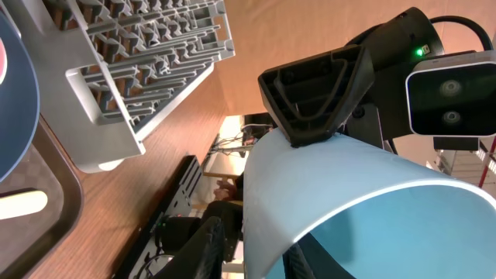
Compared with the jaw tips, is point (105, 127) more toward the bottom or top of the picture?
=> Top.
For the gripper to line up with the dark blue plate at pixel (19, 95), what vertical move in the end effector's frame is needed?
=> Up: 9 mm.
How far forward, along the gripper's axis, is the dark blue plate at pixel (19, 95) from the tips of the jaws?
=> 149 mm.
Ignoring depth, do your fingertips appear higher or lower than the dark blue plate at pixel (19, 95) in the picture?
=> Lower.
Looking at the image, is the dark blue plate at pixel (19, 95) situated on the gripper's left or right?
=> Left.
